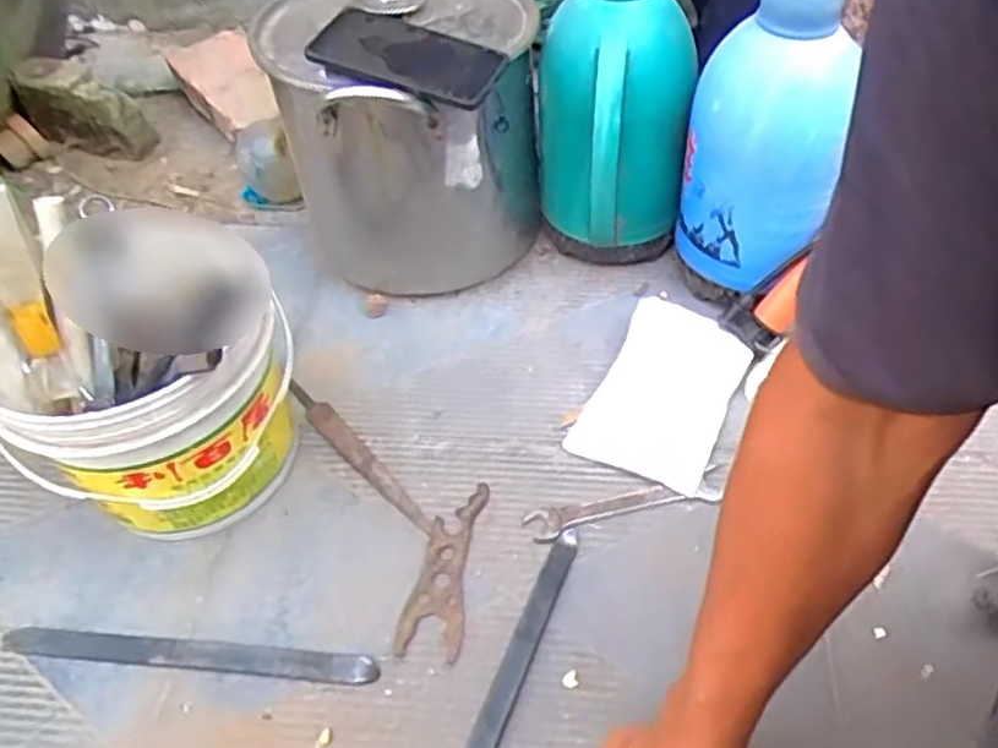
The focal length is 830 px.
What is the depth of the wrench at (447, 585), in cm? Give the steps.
Edge pixels: (480, 483), (447, 665)
Physical size across the view ≈ 15.3 cm
Size in pixels = √((480 − 447)² + (665 − 483)²) = 185 px
Depth = focal length × physical size ÷ size in pixels = 830 × 15.3 ÷ 185 = 68.6 cm
